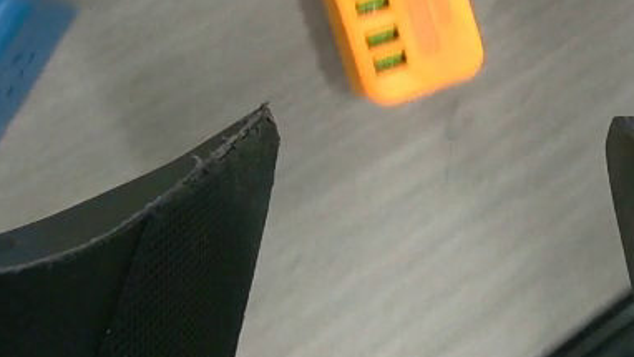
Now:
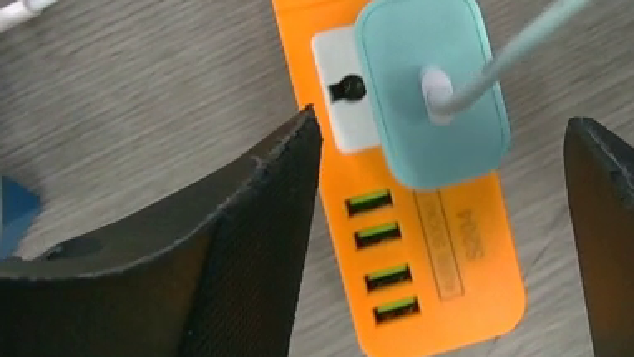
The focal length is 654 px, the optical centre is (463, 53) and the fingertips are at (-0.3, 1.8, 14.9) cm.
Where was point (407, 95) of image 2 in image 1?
out of view
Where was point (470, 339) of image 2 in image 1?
[444, 82]
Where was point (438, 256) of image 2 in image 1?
[418, 18]
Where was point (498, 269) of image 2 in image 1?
[463, 30]
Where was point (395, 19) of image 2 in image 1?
out of view
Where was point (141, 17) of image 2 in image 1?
out of view
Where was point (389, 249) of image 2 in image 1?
[381, 15]
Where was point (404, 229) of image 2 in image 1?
out of view
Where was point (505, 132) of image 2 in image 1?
out of view
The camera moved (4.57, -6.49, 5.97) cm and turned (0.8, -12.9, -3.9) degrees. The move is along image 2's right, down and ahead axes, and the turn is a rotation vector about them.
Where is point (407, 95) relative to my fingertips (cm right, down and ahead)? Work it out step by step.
In image 1: out of view, so can't triangulate
Depth by eye ≈ 13.7 cm
Right of the camera = (x - centre x) × depth / focal length = (407 - 463) × 13.7 / 654 = -1.2 cm
Down from the camera = (y - centre y) × depth / focal length = (95 - 53) × 13.7 / 654 = 0.9 cm
From the fingertips = (right, down, depth) - fingertips = (-1.2, 0.9, 13.7) - (-0.3, 1.8, 14.9) = (-0.9, -0.9, -1.2) cm
Between the fingers? maybe
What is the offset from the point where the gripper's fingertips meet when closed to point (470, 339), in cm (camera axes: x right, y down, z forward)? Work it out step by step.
In image 1: (444, 82)
Lens distortion: small
Without the rotation = (444, 82) rotated by (-0.8, 12.9, 3.9) degrees = (591, 96)
Shift in y = 96 - 339 = -243 px
Pixels from centre = 96 - 53 = 43 px
Depth = (focal length × move down - pixels from centre × move ahead) / shift = (654 × (-6.49) - 43 × 5.97) / (-243) = (-4244.46 - 256.71) / (-243) = -4501.17 / (-243) = 18.5 cm
Right of the camera = (x - centre x) × depth / focal length = (470 - 463) × 18.5 / 654 = 0.2 cm
Down from the camera = (y - centre y) × depth / focal length = (339 - 53) × 18.5 / 654 = 8.1 cm
From the fingertips = (right, down, depth) - fingertips = (0.2, 8.1, 18.5) - (-0.3, 1.8, 14.9) = (0.5, 6.3, 3.6) cm
Between the fingers? no
